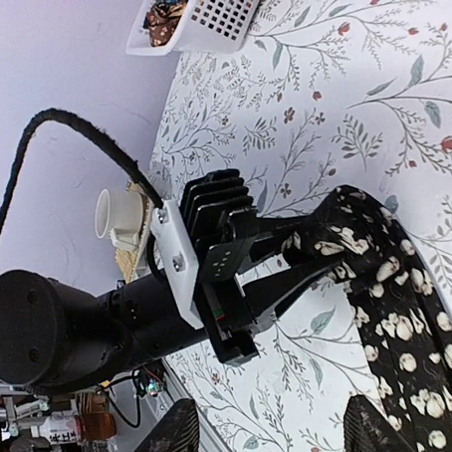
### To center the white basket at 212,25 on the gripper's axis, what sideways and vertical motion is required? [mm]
66 left, 170 up

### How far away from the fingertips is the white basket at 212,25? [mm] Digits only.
420

